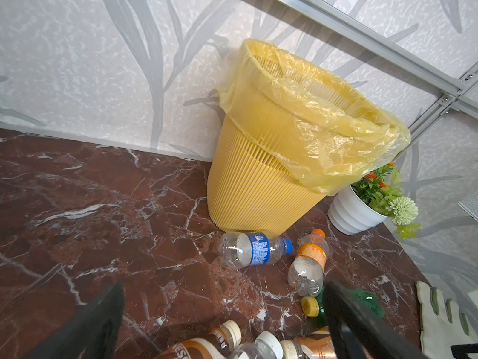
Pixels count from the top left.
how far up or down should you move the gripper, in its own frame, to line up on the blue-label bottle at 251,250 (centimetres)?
down 19 cm
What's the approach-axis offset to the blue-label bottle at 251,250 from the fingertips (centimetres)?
approximately 21 cm
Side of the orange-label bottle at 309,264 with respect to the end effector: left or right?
right
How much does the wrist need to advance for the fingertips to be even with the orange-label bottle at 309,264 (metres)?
approximately 0.21 m
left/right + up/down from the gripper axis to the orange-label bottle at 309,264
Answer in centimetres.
right 17 cm / down 22 cm
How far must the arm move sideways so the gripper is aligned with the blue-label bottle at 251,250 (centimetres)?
right 5 cm
